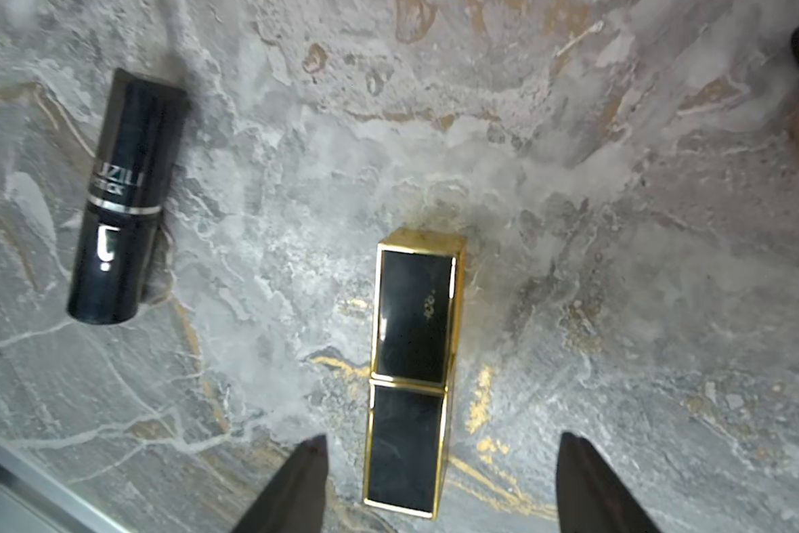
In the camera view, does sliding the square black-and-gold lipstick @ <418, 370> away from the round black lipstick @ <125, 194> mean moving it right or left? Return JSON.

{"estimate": "right"}

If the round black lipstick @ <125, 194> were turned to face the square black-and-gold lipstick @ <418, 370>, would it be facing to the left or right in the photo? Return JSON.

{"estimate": "right"}

